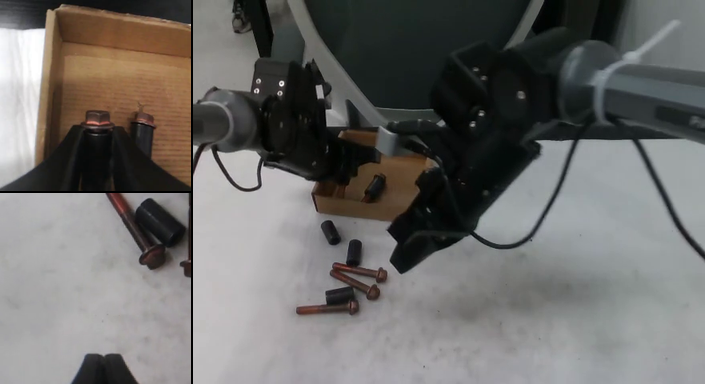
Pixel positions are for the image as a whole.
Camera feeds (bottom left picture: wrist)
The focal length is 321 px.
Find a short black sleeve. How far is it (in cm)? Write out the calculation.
Location: (160, 223)
Endpoints: (140, 205), (179, 240)
Apparent size = sqrt((179 - 140)**2 + (240 - 205)**2) = 52 px
Real size ~ 3.6 cm
Depth = focal length * real size / apparent size = 321 * 3.6 / 52 = 22.2 cm
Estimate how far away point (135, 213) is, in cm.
22.4
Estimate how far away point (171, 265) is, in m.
0.22
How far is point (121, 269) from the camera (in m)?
0.24
